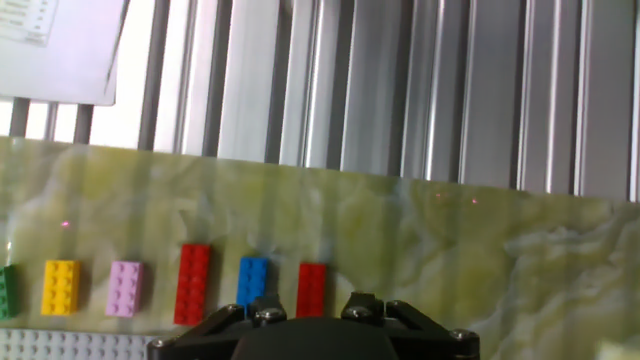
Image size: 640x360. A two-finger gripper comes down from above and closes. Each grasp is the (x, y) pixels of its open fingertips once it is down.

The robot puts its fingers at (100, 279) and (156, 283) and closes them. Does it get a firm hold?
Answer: Yes

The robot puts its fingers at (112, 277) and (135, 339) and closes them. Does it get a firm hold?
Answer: No

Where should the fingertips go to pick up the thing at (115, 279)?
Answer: [[94, 284], [160, 288]]

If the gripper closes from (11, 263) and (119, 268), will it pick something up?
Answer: No

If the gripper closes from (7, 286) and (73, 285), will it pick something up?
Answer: No

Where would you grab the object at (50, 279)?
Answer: [[30, 285], [96, 287]]

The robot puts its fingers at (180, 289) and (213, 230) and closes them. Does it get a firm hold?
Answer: No

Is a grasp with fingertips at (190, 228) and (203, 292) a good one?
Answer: No

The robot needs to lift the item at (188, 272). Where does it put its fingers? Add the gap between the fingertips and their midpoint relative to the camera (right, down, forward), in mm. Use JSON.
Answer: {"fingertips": [[163, 280], [226, 285]], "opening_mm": 38, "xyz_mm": [-77, 64, 272]}

